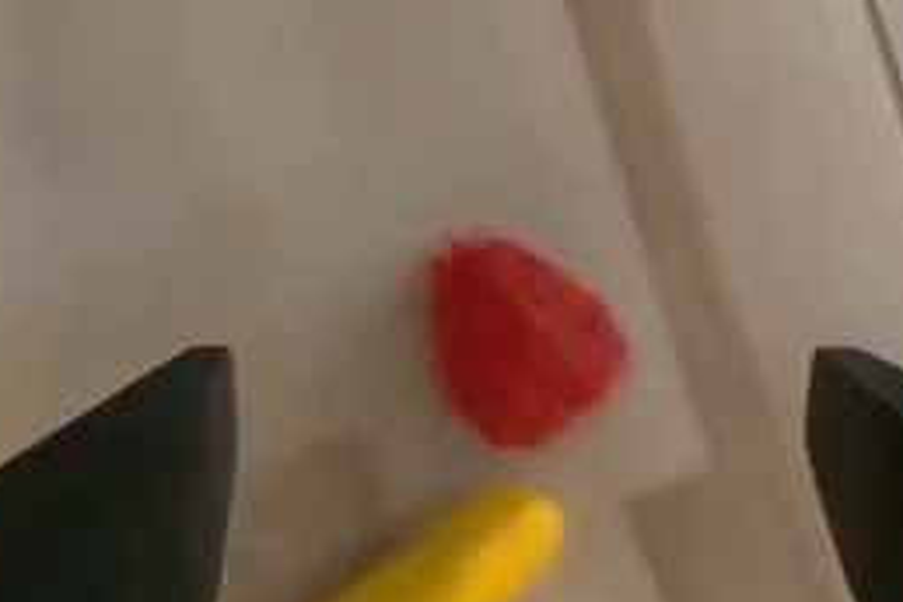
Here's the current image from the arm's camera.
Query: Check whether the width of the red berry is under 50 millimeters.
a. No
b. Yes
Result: b
